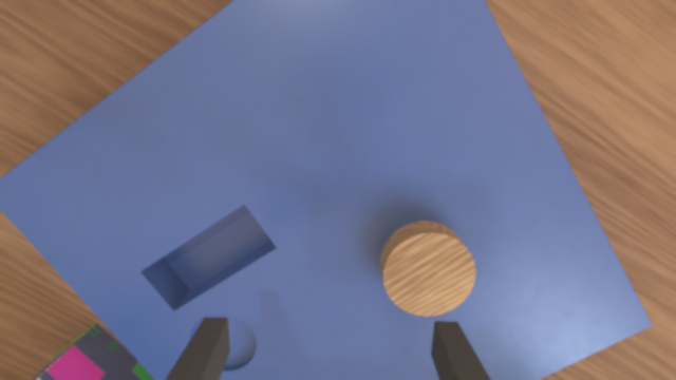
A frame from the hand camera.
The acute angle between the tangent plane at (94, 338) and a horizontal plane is 90 degrees.
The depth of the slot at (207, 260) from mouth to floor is 2 centimeters.
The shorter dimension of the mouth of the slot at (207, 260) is 2 centimeters.
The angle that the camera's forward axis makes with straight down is 15 degrees.
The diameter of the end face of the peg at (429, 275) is 4 centimeters.
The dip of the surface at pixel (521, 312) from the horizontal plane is 0 degrees.
